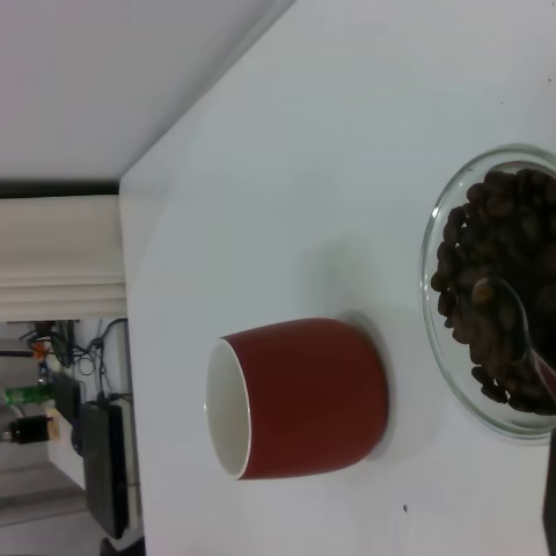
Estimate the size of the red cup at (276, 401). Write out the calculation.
Real span ~ 11.1 cm
Opposite edges: (206, 413), (385, 383)
Apparent span = sqrt((385 - 206)**2 + (413 - 383)**2) = 181 px
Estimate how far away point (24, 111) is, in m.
0.681
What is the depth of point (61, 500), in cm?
270.3
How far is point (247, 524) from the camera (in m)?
0.630
